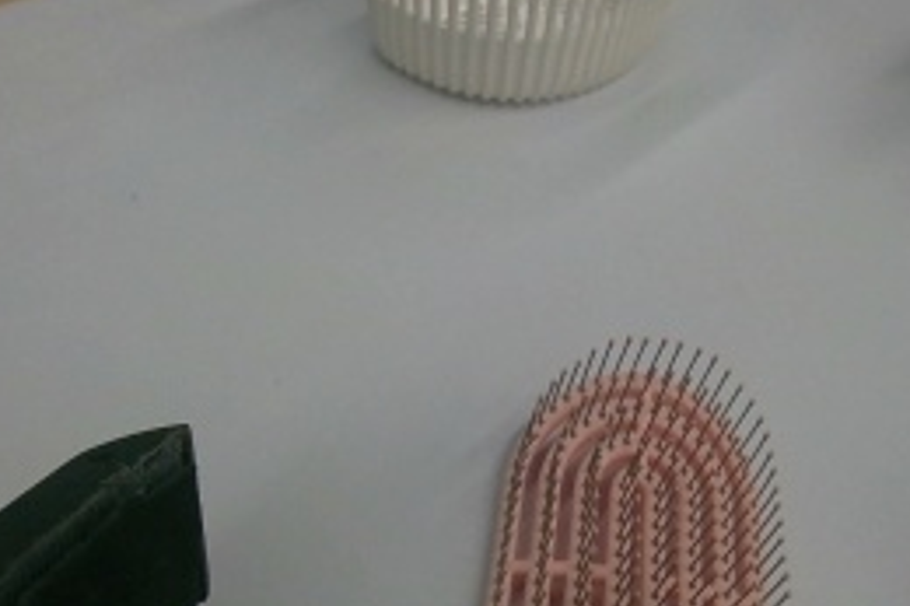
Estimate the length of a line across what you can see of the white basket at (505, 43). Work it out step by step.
Real size ≈ 12.4 cm
Opposite edges: (376, 42), (652, 42)
Size in pixels = 652 − 376 = 276 px
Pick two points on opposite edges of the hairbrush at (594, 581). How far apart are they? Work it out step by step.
Real size ≈ 8.2 cm
Opposite edges: (491, 581), (785, 581)
Size in pixels = 785 − 491 = 294 px
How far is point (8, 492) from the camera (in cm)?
20.3
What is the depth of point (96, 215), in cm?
26.9
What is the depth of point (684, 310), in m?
0.27
